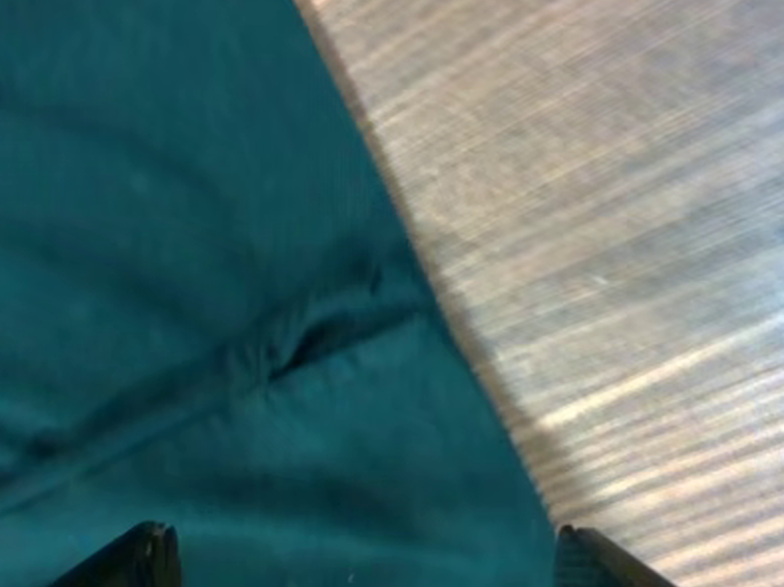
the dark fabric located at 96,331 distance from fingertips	13.4 cm
